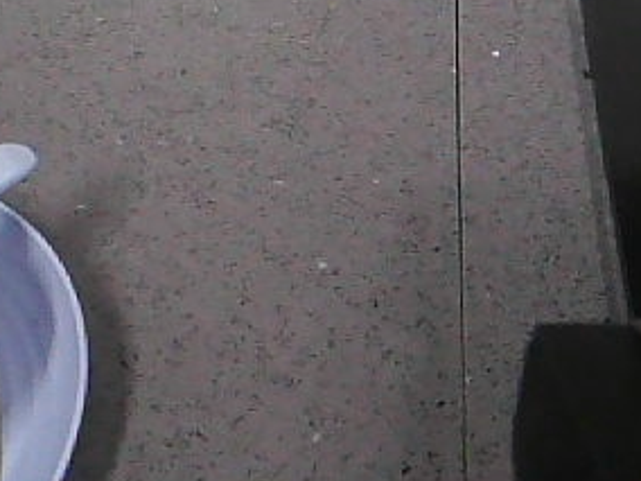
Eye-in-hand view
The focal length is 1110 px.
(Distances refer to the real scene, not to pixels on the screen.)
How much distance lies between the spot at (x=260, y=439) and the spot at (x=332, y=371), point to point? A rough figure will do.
4 centimeters
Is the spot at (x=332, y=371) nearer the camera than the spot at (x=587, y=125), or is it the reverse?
The spot at (x=332, y=371)
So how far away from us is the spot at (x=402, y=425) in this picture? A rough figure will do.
40 centimeters
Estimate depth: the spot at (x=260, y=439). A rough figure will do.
39 centimeters
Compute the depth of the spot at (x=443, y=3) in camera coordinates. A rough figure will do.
56 centimeters
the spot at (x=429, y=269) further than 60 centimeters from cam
No
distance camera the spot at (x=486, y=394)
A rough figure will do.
41 centimeters
